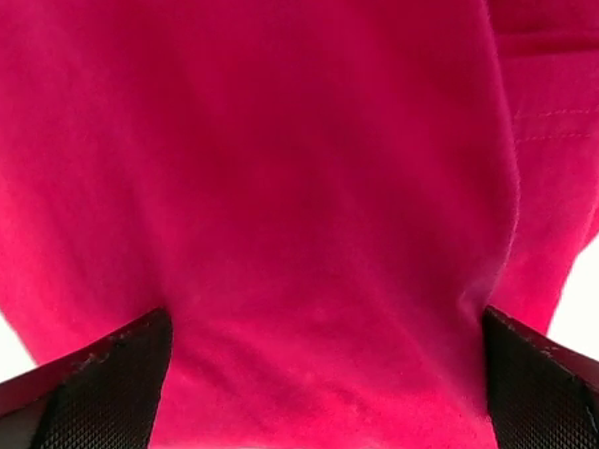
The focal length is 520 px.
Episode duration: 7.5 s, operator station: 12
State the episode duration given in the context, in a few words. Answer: 7.5 seconds
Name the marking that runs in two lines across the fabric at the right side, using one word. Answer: Stitching
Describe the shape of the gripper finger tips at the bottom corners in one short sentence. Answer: They are wedge-like, narrowing to rounded tips that point inward.
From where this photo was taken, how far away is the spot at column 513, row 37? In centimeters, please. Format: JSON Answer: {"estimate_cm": 13.4}
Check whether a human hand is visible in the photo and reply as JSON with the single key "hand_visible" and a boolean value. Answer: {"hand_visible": false}
